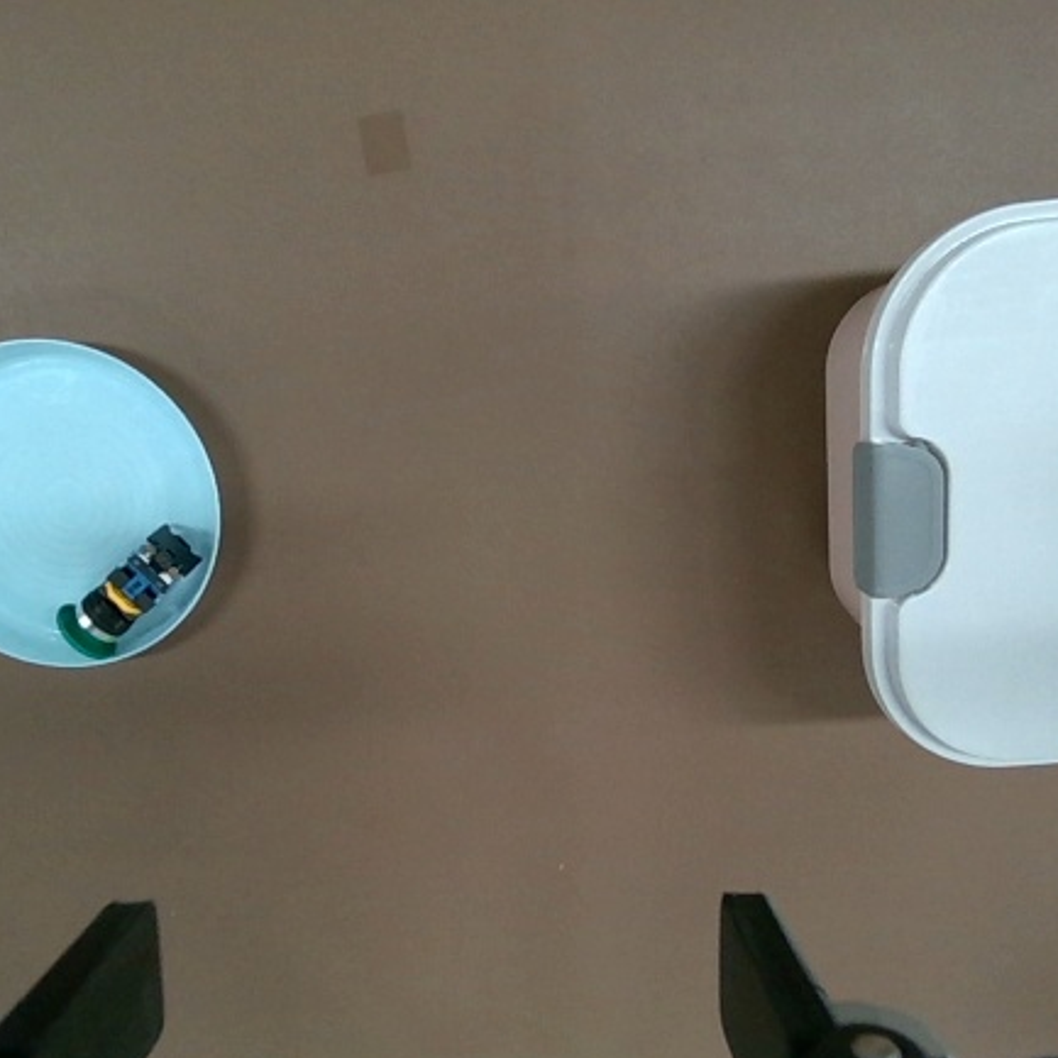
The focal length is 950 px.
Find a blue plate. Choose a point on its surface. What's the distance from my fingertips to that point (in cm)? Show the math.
Where the fingertips would meet: at (446, 913), depth ≈ 16.4 cm
Blue plate: at (45, 458), depth ≈ 53.5 cm
Ahead = object depth - fingertip depth = 53.5 - 16.4 = 37.1 cm
Right of the fingertips ≈ -25.1 cm
Down from the fingertips ≈ -11.8 cm
Straight-line distance = sqrt(ahead^2 + right^2 + down^2) = sqrt(37.1^2 + (-25.1)^2 + (-11.8)^2) = 46.3 cm
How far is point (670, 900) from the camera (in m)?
0.60
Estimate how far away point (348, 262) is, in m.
0.51
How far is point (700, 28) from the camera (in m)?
0.48
